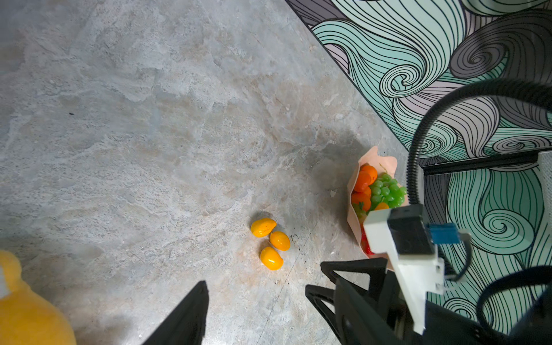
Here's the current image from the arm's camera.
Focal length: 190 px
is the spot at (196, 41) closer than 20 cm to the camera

no

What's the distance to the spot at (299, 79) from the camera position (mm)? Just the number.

396

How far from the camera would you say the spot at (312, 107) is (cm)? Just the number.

41.0

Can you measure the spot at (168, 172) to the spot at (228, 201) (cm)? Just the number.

8.3

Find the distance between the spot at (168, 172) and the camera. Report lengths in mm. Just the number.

229

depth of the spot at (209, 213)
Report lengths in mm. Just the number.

252

